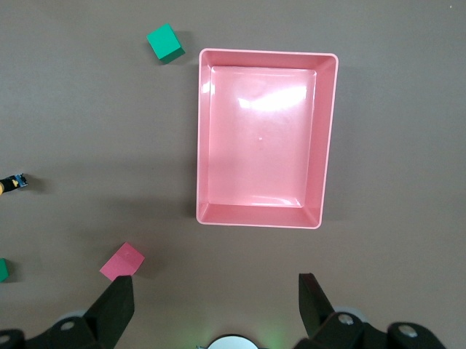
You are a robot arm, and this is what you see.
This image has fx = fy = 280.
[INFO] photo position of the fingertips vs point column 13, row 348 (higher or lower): Higher.
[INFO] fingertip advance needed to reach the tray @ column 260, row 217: 40.8 centimetres.
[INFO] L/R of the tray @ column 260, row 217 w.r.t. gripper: Right.
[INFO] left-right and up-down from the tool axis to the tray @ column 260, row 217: 6.7 centimetres right, 7.4 centimetres down.
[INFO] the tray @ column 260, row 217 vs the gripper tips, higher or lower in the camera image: Higher.
